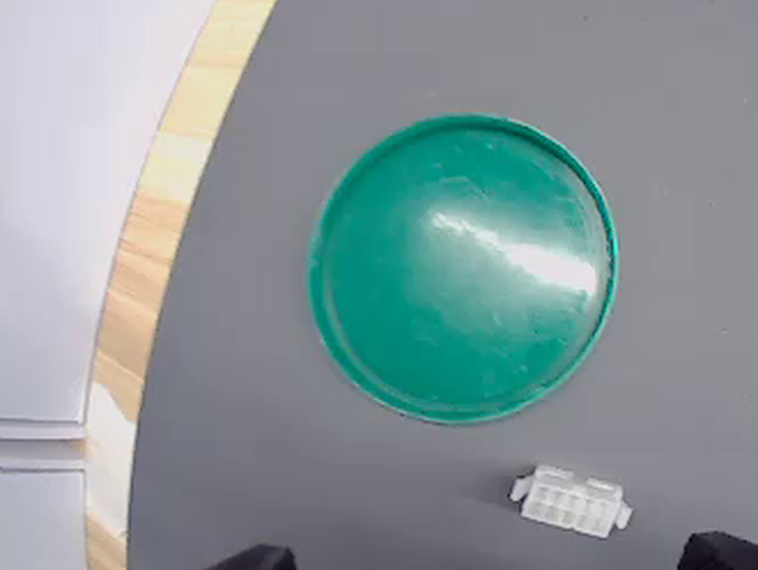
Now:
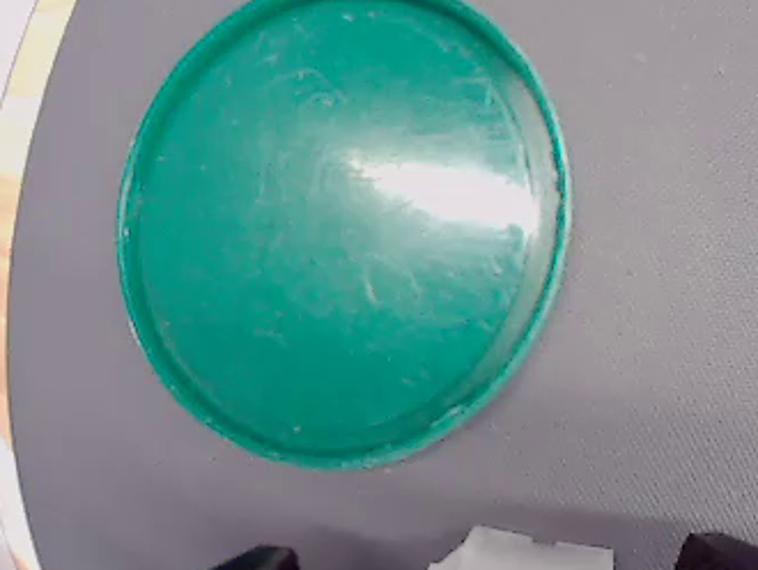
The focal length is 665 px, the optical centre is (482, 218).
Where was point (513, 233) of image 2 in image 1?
[583, 291]
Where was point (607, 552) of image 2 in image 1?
[619, 487]
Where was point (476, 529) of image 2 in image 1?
[541, 465]
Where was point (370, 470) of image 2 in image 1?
[480, 426]
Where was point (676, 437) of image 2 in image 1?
[664, 416]
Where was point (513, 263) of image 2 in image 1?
[581, 308]
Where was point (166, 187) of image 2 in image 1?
[352, 238]
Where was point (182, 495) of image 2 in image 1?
[330, 448]
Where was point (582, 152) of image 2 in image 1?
[625, 248]
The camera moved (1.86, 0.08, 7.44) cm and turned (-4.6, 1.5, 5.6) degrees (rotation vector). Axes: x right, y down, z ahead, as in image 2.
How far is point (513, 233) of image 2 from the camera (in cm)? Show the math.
Same point in image 1: (583, 291)
Lens distortion: small
With the camera's turn undone = (583, 291) rotated by (4.6, -1.5, -5.6) degrees = (569, 228)
Disparity in x = 569 - 513 = 56 px
Pixels from centre = 569 - 482 = 87 px
Depth = (focal length × move right - pixels from centre × move ahead) / disparity = (665 × 1.86 - 87 × 7.44) / 56 = (1236.9 - 647.28) / 56 = 589.62 / 56 = 10.5 cm
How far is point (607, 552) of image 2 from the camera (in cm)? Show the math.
Same point in image 1: (619, 487)
Lens distortion: too large to triangulate
Depth ≈ 9.1 cm
